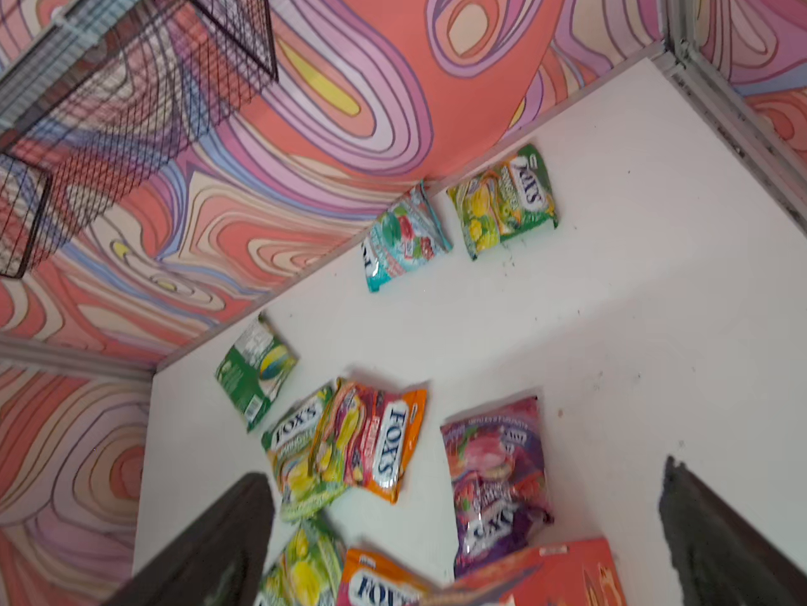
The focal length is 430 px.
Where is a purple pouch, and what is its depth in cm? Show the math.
Pixel: (494, 447)
Edge pixels: (453, 492), (545, 480)
Apparent span = √((545 - 453)² + (492 - 480)²) = 93 px
Actual span ≈ 10.5 cm
Distance = focal length · actual span / apparent span = 430 · 10.5 / 93 = 48.5 cm
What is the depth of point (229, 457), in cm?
72.2
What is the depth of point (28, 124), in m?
0.486
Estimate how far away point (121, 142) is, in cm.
56.9
